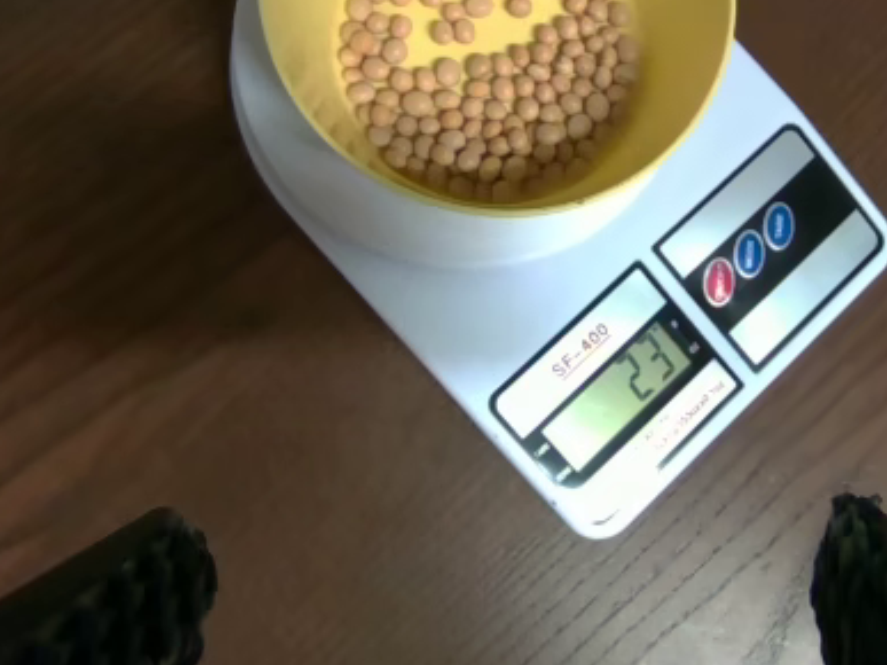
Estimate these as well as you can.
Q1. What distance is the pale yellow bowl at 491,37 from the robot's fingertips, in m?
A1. Approx. 0.175 metres

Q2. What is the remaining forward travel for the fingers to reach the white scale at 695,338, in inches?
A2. Approx. 5.6 inches

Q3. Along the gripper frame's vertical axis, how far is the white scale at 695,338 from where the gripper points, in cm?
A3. Down: 5.0 centimetres

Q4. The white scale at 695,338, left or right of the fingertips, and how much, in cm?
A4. Right: 5.9 centimetres

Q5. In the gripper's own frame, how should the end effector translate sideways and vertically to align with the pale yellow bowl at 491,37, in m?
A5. Left: 0.007 metres, up: 0.041 metres

